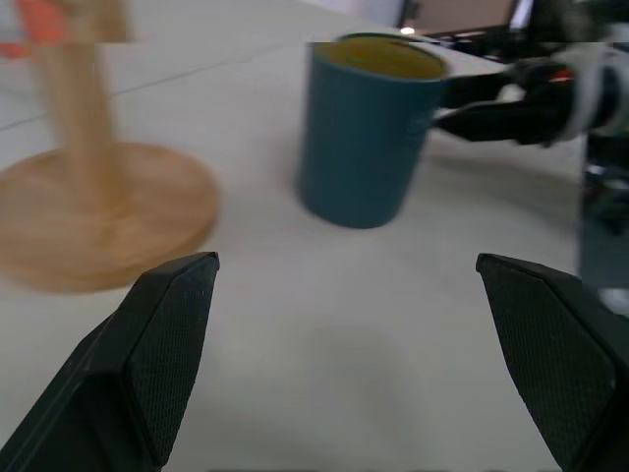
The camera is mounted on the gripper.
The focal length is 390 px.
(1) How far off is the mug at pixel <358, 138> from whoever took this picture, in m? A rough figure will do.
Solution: The camera is 0.20 m from the mug at pixel <358, 138>.
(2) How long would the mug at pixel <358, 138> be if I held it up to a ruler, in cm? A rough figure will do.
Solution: 12 cm, roughly.
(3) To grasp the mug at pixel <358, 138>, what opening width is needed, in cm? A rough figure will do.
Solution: Somewhere near 7 cm.
